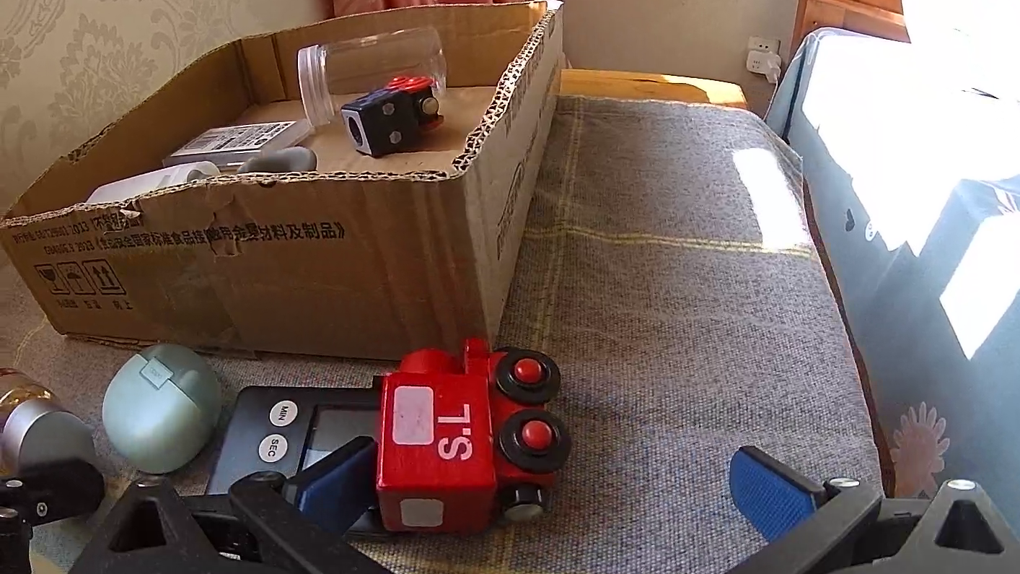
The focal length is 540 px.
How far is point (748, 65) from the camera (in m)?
1.244
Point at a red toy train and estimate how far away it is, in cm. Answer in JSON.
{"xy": [470, 440], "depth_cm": 11.8}
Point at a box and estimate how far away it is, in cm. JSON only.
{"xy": [394, 255], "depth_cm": 14.5}
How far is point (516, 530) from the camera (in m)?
0.146
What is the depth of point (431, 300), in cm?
15.7
